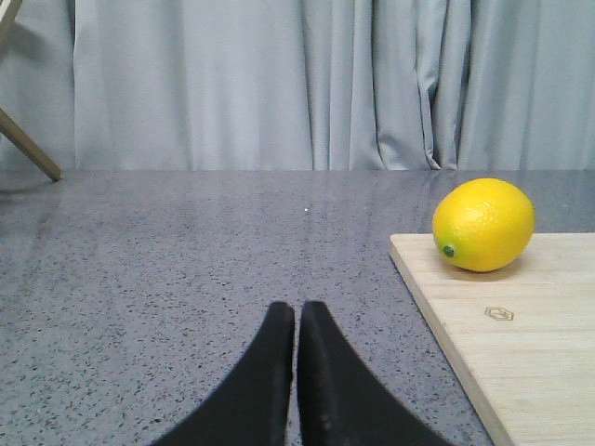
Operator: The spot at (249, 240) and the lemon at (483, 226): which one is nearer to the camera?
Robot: The lemon at (483, 226)
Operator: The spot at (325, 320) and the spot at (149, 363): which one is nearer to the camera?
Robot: The spot at (325, 320)
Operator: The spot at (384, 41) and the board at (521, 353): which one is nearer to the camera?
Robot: The board at (521, 353)
